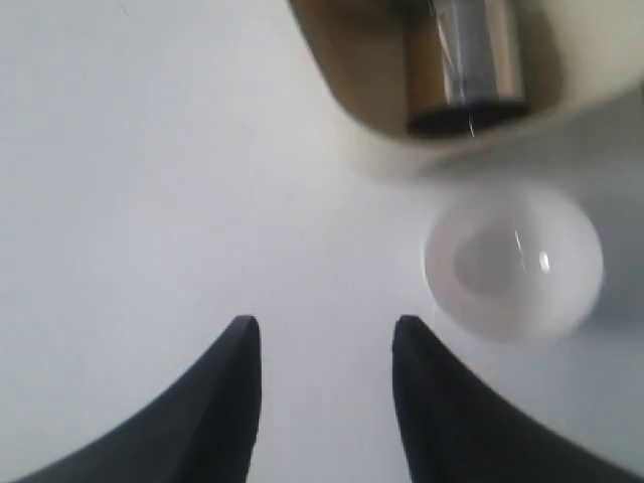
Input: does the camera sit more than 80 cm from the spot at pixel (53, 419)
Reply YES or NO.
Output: NO
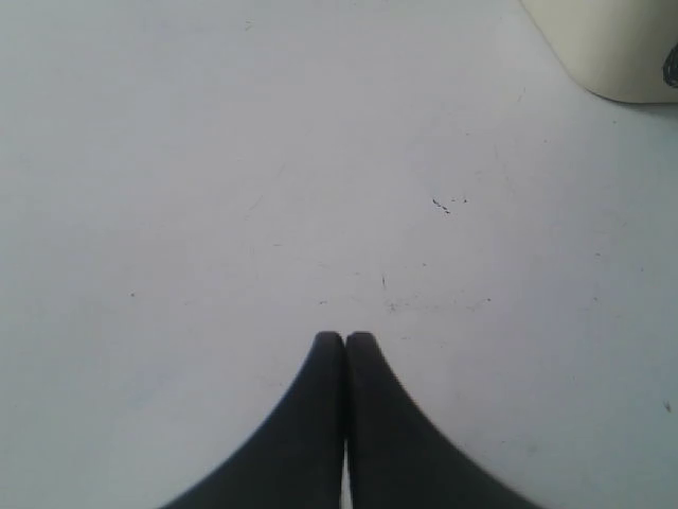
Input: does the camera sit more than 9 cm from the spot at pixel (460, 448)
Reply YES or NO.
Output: YES
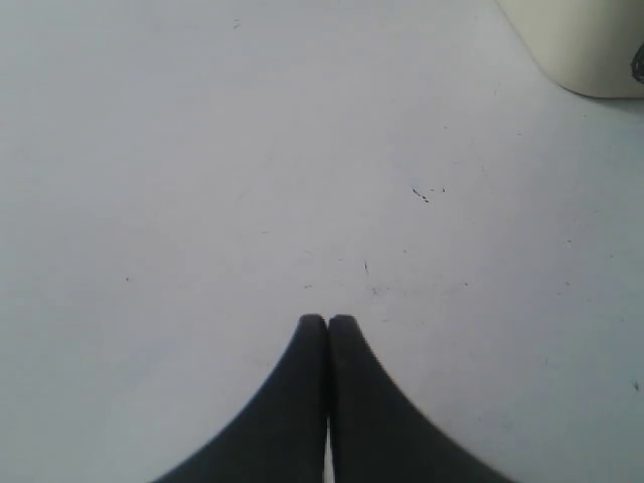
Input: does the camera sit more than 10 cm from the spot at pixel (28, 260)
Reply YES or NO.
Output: YES
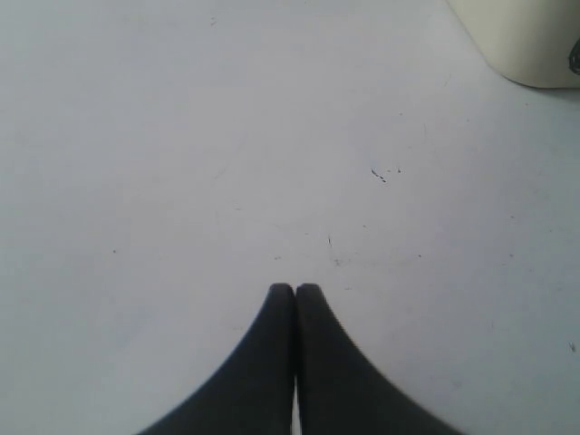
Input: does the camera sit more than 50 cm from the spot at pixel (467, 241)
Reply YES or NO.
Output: NO
